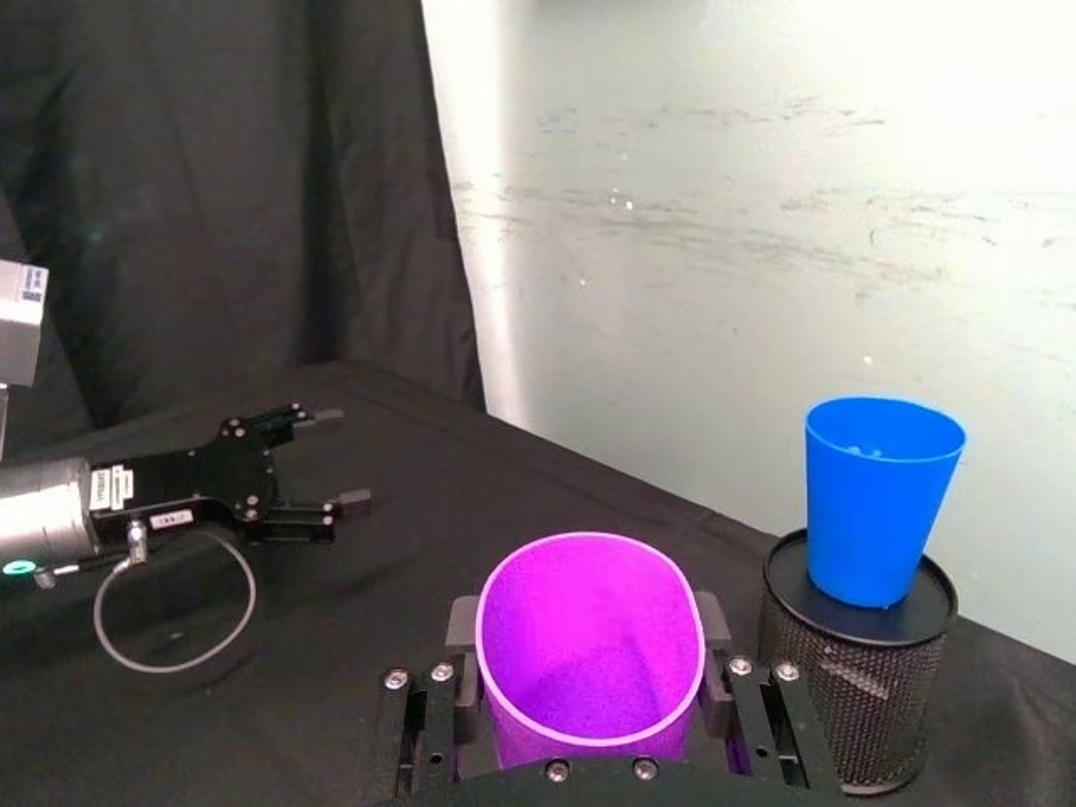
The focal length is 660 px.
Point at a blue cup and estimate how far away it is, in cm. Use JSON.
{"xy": [891, 436], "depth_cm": 31.1}
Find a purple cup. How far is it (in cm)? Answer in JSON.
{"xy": [589, 629], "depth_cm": 16.9}
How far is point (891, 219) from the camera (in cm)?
64.7
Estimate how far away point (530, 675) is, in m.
0.168
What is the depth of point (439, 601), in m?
0.464
